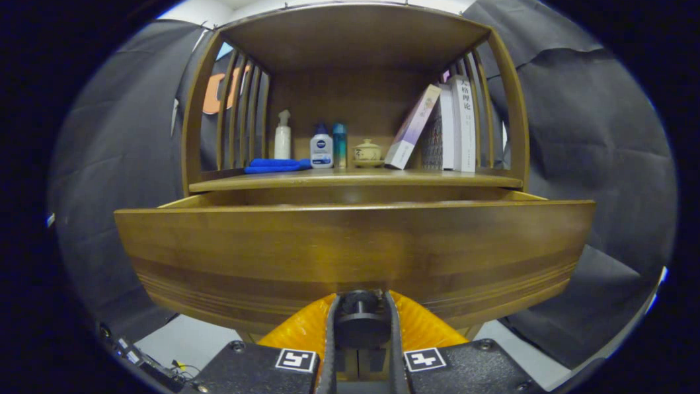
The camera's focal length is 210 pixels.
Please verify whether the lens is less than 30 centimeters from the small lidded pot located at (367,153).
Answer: nope
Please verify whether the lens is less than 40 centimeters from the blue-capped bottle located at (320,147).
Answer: nope
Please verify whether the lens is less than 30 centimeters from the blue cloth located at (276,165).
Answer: nope
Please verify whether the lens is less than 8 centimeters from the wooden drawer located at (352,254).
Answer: nope
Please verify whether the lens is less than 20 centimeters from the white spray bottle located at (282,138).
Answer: nope
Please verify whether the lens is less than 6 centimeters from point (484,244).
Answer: nope
